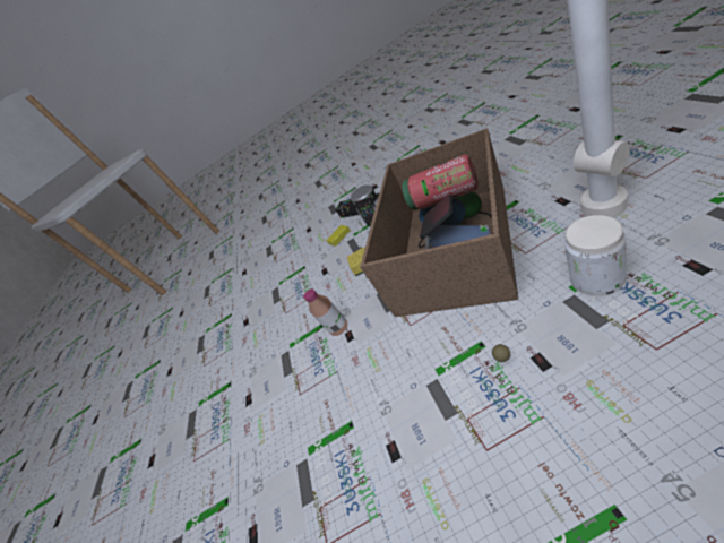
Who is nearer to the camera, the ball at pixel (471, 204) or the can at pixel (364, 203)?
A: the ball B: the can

A

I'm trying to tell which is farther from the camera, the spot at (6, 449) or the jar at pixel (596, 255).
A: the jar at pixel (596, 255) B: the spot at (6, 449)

B

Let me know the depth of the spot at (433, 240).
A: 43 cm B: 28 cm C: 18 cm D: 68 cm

D

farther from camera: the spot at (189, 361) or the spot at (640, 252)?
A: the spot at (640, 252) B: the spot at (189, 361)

B

